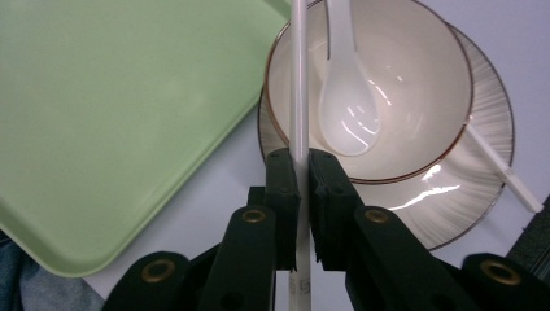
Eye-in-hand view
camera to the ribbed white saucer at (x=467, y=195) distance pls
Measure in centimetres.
20.3 centimetres
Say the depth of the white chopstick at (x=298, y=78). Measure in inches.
3.6 inches
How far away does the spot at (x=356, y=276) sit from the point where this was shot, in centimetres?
7.2 centimetres
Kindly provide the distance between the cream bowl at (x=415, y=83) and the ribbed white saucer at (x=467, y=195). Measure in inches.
3.5 inches
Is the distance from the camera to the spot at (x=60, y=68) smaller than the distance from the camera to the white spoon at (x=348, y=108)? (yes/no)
no
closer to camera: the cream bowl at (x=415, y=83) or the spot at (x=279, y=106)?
the spot at (x=279, y=106)
